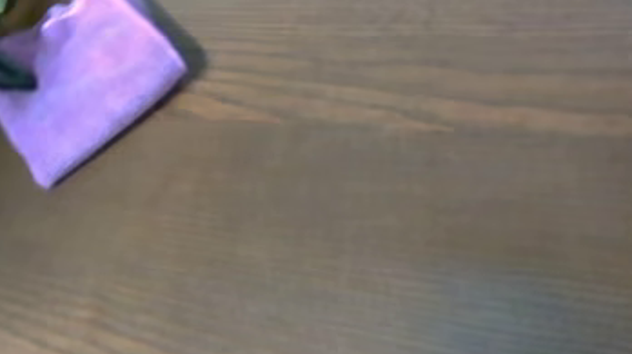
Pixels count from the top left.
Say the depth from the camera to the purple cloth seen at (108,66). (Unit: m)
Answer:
Looks like 0.41 meters.
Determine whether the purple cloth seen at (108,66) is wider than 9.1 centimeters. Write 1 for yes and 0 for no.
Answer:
1
